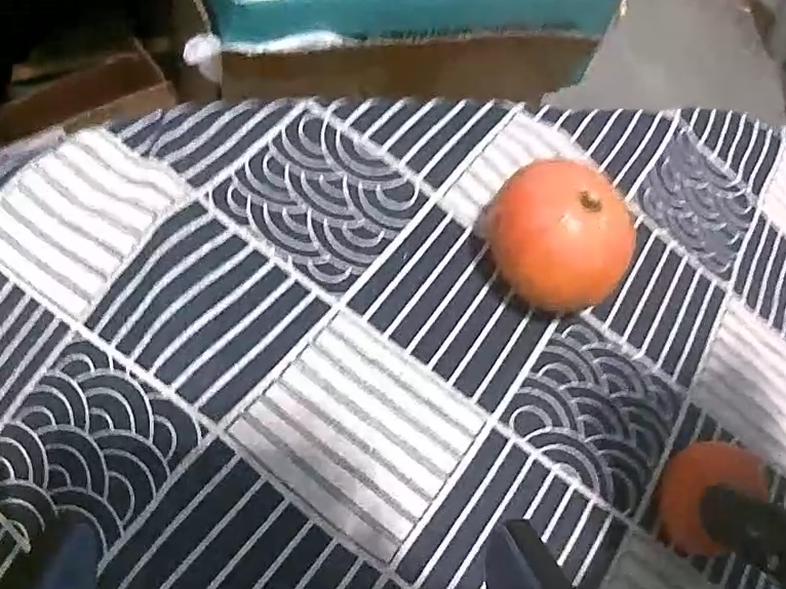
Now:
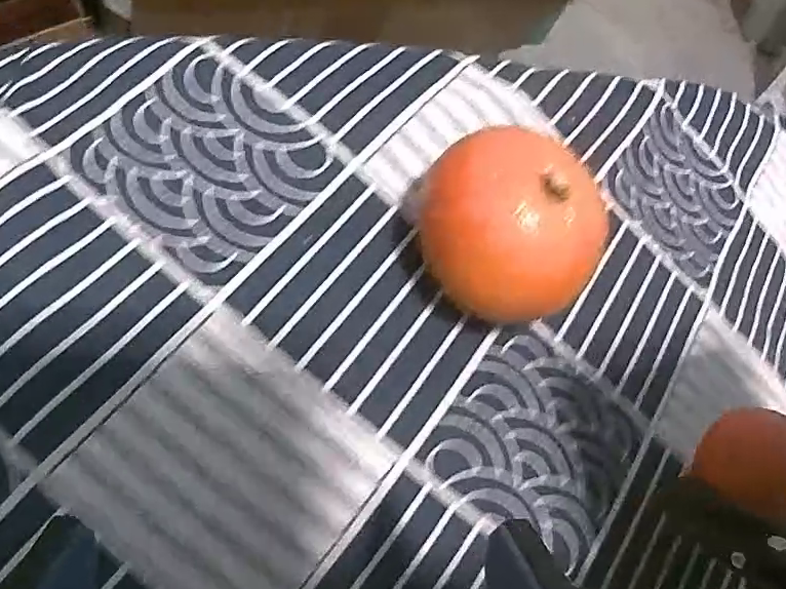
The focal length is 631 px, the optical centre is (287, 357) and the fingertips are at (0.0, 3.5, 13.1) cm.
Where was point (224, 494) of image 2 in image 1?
[357, 446]
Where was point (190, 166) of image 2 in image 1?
[309, 202]
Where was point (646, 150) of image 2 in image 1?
[668, 170]
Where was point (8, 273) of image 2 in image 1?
[178, 285]
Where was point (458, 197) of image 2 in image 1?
[518, 218]
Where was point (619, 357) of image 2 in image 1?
[657, 339]
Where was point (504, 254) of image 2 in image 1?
[556, 259]
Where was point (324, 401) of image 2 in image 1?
[428, 377]
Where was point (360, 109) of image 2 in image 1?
[436, 153]
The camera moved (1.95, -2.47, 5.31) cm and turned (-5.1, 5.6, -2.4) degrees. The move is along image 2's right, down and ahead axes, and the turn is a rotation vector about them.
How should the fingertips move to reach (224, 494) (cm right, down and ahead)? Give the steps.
Match in image 1: (357, 446)
Lens distortion: small
With the camera's turn undone = (357, 446) rotated by (5.1, -5.6, 2.4) degrees = (292, 390)
Parallax in y = 390 - 494 = -104 px
Pixels from centre = 390 - 357 = 33 px
Depth = (focal length × move down - pixels from centre × move ahead) / parallax = (631 × (-2.47) - 33 × 5.31) / (-104) = (-1558.57 - 175.23) / (-104) = -1733.8 / (-104) = 16.7 cm
Right of the camera = (x - centre x) × depth / focal length = (224 - 287) × 16.7 / 631 = -1.7 cm
Down from the camera = (y - centre y) × depth / focal length = (494 - 357) × 16.7 / 631 = 3.6 cm
Offset = (right, down, depth) - fingertips = (-1.7, 3.6, 16.7) - (0.0, 3.5, 13.1) = (-1.7, 0.1, 3.6) cm
Would the fingertips close on that exact spot? no
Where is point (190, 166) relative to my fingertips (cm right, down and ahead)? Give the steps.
Match in image 1: (309, 202)
Lens distortion: too large to triangulate
Depth by eye ≈ 19.9 cm
Right of the camera ≈ -3.2 cm
Down from the camera ≈ -6.3 cm
Offset = (right, down, depth) - fingertips = (-3.2, -6.3, 19.9) - (0.0, 3.5, 13.1) = (-3.2, -9.8, 6.8) cm
Would the fingertips close on that exact spot? no
